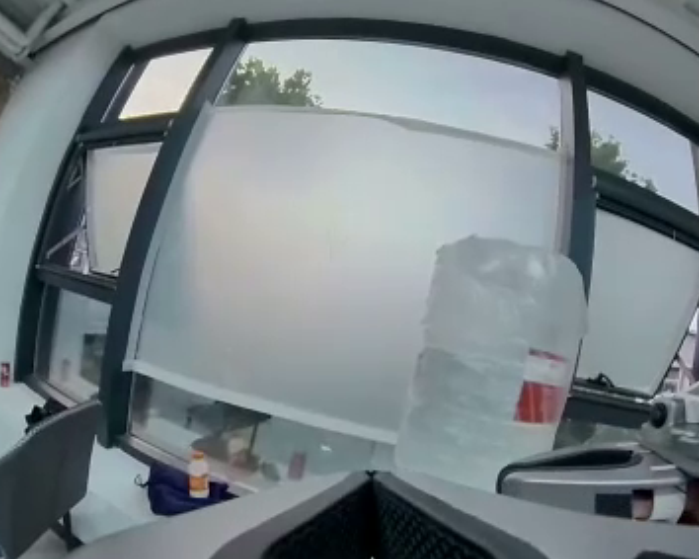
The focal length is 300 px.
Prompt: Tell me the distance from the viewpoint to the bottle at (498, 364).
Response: Around 0.35 m

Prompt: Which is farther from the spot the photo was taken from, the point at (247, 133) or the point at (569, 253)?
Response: The point at (247, 133)

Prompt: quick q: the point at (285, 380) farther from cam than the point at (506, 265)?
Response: Yes

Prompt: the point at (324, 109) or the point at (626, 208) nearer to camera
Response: The point at (626, 208)

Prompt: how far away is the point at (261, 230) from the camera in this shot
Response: Around 1.17 m

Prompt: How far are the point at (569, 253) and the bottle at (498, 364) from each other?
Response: Around 0.79 m

